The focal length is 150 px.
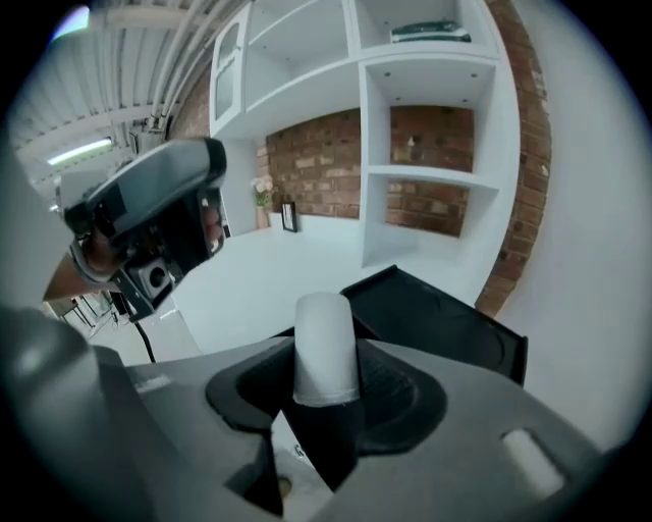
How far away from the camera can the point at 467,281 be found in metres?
0.326

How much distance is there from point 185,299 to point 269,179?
0.686m

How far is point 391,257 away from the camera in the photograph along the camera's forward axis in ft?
1.546

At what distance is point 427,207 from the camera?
506 mm

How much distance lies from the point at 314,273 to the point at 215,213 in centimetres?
32.1

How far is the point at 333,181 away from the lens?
2.188 ft

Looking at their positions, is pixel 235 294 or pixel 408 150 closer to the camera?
pixel 235 294

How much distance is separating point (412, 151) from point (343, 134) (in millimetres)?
290

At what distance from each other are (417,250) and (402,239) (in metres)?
0.065

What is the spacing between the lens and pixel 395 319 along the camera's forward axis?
0.592ft

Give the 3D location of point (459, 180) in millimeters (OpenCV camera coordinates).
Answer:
(232, -141, 205)

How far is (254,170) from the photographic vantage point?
2.441 feet

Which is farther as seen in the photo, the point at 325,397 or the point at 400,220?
the point at 400,220

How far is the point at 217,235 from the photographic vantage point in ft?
0.393

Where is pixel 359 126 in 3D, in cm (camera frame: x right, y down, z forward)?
(12.3, -53.5, 49.7)

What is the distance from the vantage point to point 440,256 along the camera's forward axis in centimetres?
46.2

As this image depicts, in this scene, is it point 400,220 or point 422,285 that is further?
point 400,220

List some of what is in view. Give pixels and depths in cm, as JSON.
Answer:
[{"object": "brick wall", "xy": [429, 153], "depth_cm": 41.8}, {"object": "open black box", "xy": [440, 318], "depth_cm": 17.2}]
